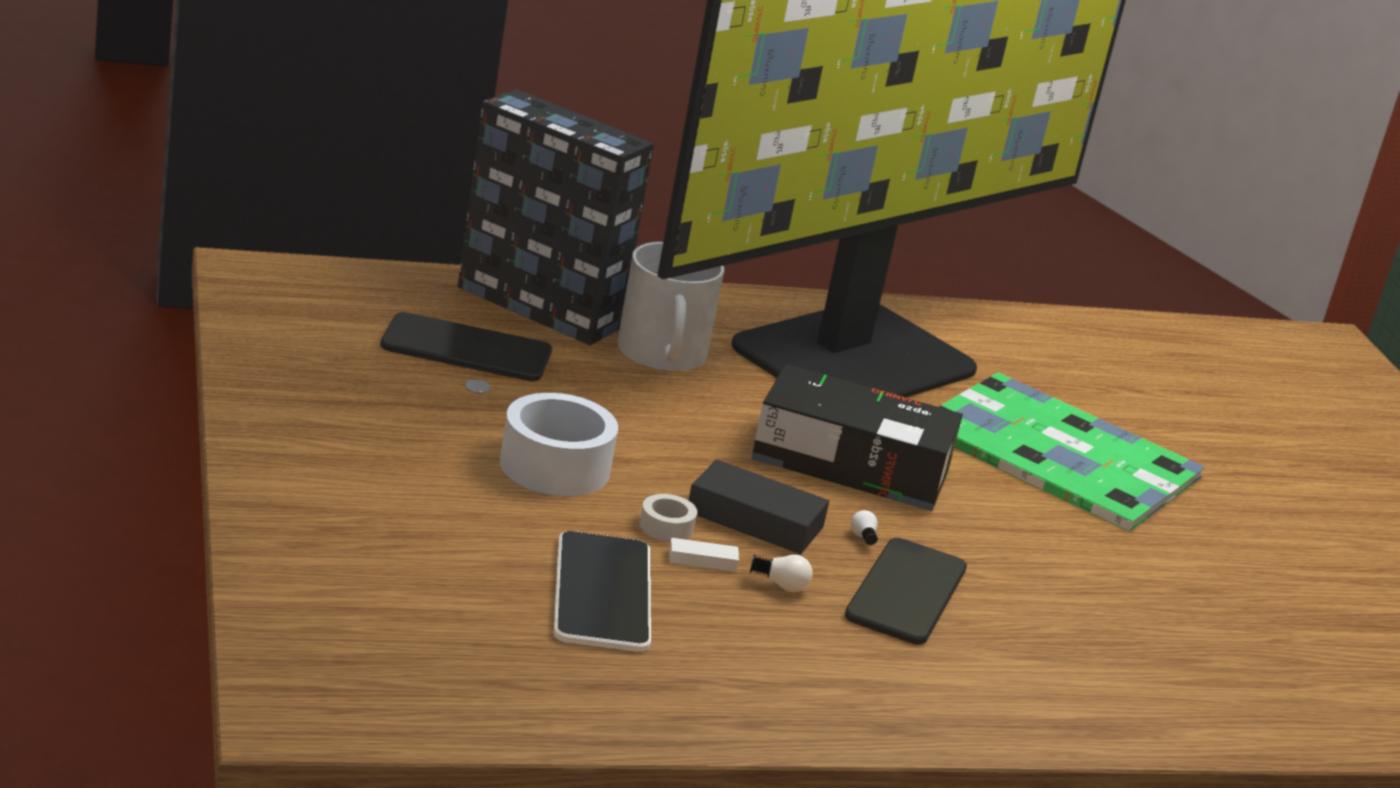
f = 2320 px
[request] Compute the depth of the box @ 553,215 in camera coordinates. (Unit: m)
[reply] about 2.25 metres
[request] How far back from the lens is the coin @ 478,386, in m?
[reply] about 2.16 metres
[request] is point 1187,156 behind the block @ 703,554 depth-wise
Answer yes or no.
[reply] yes
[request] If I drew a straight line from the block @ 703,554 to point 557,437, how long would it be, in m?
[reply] about 0.21 metres
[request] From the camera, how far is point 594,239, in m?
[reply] about 2.24 metres
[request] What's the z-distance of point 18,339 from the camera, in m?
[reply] about 3.80 metres
